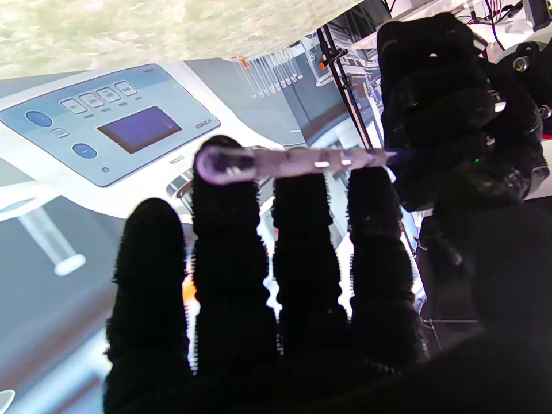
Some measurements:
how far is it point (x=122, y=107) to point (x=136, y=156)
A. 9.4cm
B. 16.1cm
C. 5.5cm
A

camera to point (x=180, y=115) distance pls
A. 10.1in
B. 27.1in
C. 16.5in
B

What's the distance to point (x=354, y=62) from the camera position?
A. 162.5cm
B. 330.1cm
A

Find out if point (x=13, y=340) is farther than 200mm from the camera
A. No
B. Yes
B

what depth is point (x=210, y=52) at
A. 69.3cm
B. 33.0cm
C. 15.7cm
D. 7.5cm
A

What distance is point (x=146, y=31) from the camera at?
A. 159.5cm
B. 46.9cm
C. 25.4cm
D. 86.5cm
B

